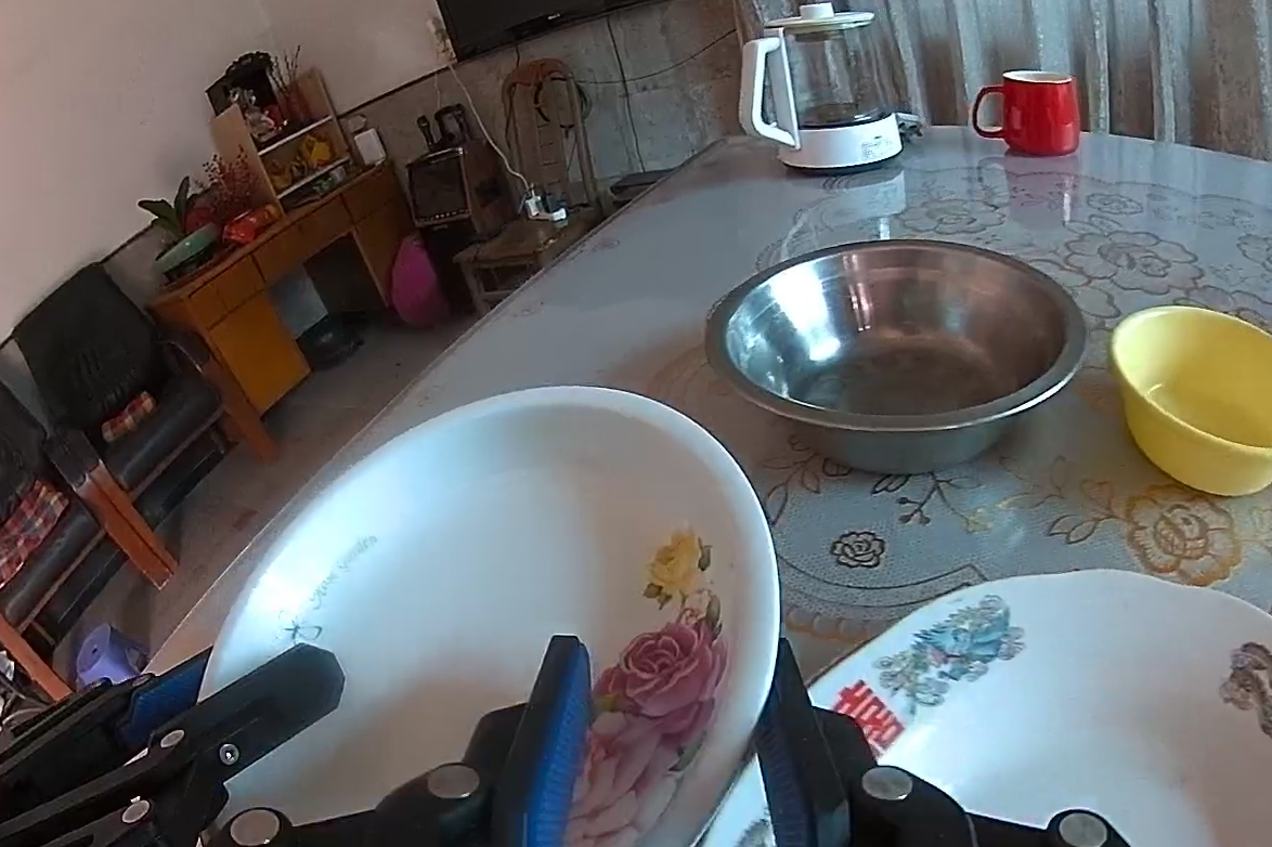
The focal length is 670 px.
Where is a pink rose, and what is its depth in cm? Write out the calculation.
Pixel: (666, 677)
Endpoints: (644, 717), (700, 617)
Size in pixels = √((700 − 644)² + (717 − 617)²) = 115 px
Real size ≈ 2.3 cm
Depth = focal length × real size ÷ size in pixels = 670 × 2.3 ÷ 115 = 13.4 cm
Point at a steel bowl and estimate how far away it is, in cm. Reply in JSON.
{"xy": [900, 354], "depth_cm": 32.6}
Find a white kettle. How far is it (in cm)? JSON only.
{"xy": [829, 119], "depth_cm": 59.3}
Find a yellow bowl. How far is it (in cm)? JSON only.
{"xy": [1220, 403], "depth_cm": 24.6}
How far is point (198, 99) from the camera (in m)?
2.10
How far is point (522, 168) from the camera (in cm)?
226.3
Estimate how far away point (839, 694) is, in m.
0.17
